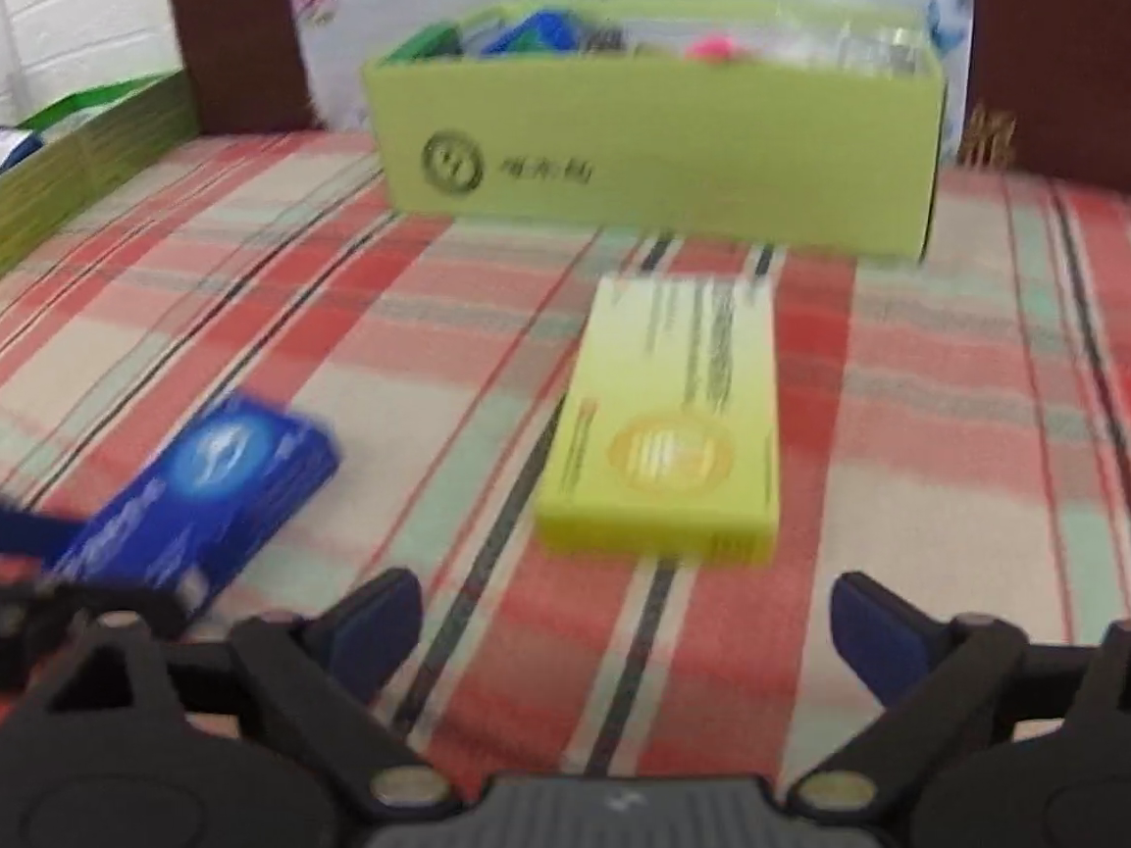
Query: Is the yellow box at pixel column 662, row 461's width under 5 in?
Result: Yes
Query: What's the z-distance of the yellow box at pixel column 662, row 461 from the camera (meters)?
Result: 0.210 m, roughly.
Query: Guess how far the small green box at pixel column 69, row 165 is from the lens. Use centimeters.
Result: 44.7 cm or so.
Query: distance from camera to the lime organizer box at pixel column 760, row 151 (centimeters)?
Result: The depth is 30.1 cm.
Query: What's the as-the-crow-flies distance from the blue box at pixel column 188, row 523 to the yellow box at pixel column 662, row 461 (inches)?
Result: About 6.0 in apart.
